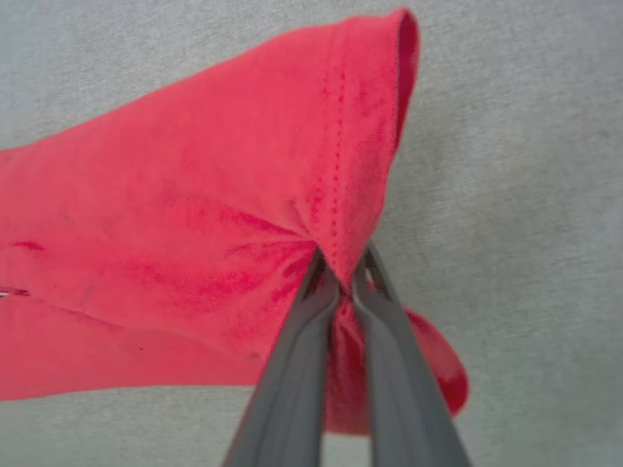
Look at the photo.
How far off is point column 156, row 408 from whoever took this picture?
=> 20.9 cm.
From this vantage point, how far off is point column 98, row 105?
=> 22.6 cm.
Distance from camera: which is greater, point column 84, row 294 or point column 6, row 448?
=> Point column 6, row 448.
